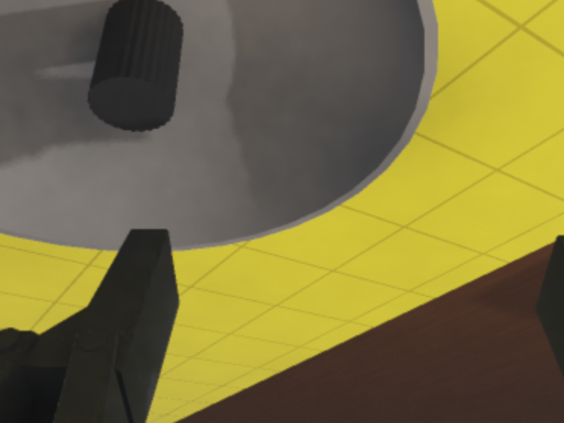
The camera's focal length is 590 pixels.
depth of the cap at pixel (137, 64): 5in
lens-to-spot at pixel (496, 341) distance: 105in
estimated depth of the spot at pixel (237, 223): 8in
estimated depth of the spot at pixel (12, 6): 6in
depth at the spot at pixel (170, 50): 6in
